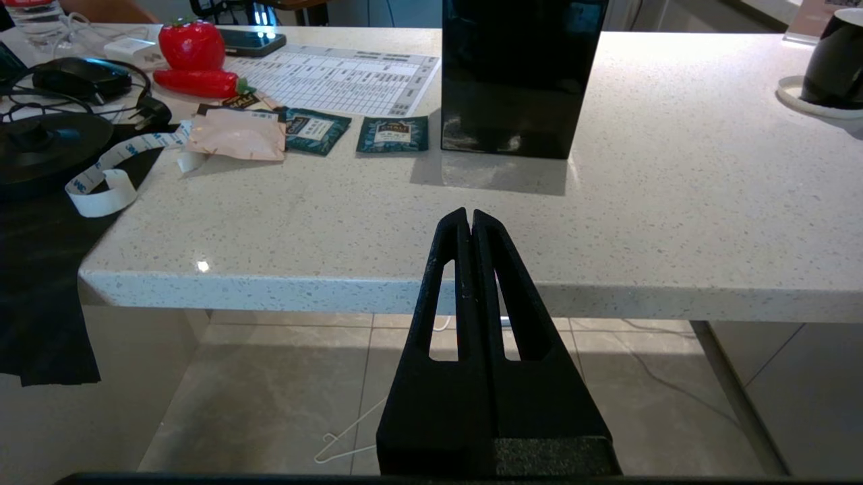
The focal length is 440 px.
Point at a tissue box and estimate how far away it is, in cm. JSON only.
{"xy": [518, 75], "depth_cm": 40.4}
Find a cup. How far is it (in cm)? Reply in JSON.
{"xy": [837, 63], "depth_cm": 50.8}
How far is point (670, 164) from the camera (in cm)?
45.5
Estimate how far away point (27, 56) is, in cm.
64.6
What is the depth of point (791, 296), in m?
0.33
